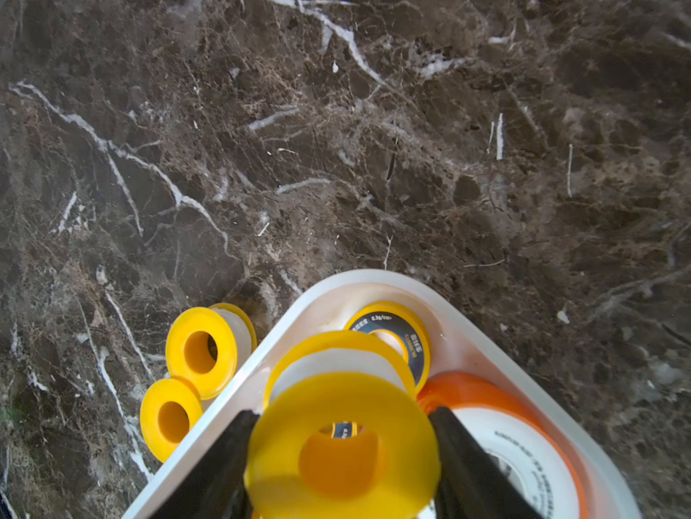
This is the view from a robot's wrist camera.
### For the point at column 512, row 297 and the held yellow spool @ column 276, row 427, which is farther from the camera?
The point at column 512, row 297, it's more distant.

### Is the camera more than 410mm away from the point at column 89, row 249? (Y/N)
N

### What's the z-distance of the point at column 312, row 462 from the camera?
88mm from the camera.

### What distance is there between the held yellow spool @ column 276, row 427 and the point at column 512, row 297?
About 151mm, straight-line.

### For this image, determine the depth of the point at column 602, row 138.
Estimated at 162mm.

